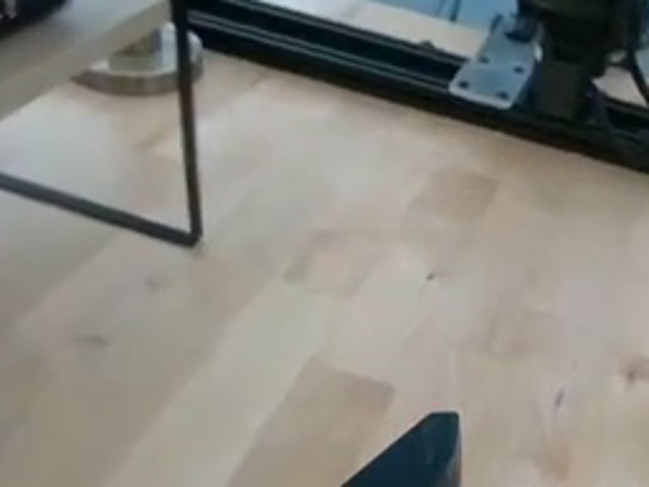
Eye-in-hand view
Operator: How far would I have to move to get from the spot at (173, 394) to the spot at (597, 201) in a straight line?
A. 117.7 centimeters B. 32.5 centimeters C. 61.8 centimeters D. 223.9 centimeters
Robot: B
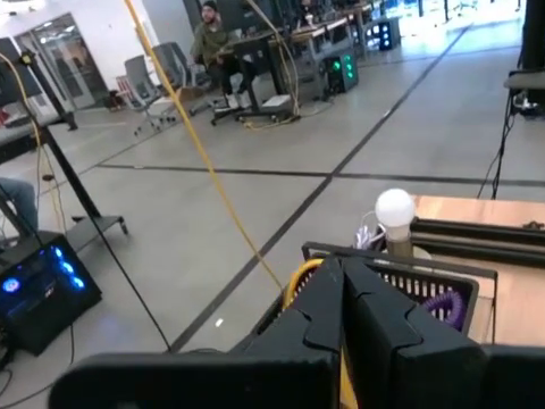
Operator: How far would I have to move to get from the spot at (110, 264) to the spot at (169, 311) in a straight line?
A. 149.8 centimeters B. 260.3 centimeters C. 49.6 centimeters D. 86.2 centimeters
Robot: D
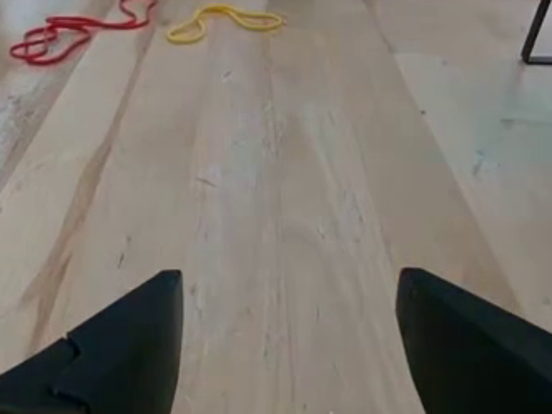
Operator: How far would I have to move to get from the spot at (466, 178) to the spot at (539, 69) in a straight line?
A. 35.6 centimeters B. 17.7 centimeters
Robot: B
